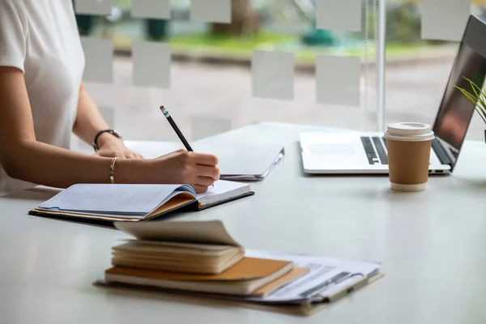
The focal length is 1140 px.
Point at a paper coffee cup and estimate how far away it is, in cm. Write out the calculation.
Pixel: (408, 155)
Opposite edges: (408, 190), (409, 122)
Apparent size = √((409 − 408)² + (190 − 122)²) = 68 px
Actual size ≈ 10.9 cm
Distance from the camera = focal length × actual size / apparent size = 1140 × 10.9 / 68 = 182.7 cm
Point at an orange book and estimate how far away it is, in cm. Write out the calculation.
Pixel: (218, 283)
Opposite edges: (106, 280), (307, 270)
Apparent size = √((307 − 106)² + (280 − 270)²) = 201 px
Actual size ≈ 23.9 cm
Distance from the camera = focal length × actual size / apparent size = 1140 × 23.9 / 201 = 135.6 cm
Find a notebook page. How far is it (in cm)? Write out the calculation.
Pixel: (112, 198)
Opposite edges: (38, 206), (192, 192)
Apparent size = √((192 − 38)² + (206 − 192)²) = 155 px
Actual size ≈ 22.8 cm
Distance from the camera = focal length × actual size / apparent size = 1140 × 22.8 / 155 = 167.7 cm
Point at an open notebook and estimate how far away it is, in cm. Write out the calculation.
Pixel: (134, 201)
Opposite edges: (29, 212), (253, 193)
Apparent size = √((253 − 29)² + (212 − 193)²) = 225 px
Actual size ≈ 33.0 cm
Distance from the camera = focal length × actual size / apparent size = 1140 × 33.0 / 225 = 167.2 cm
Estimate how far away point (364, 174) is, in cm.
196.6
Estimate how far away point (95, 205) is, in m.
1.67
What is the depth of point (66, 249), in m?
1.53
